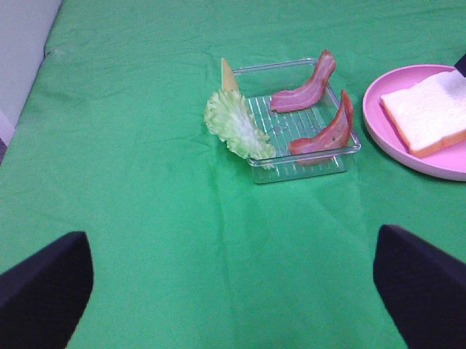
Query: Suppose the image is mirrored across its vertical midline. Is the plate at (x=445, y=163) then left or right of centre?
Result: left
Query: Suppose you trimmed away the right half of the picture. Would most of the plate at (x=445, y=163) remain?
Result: no
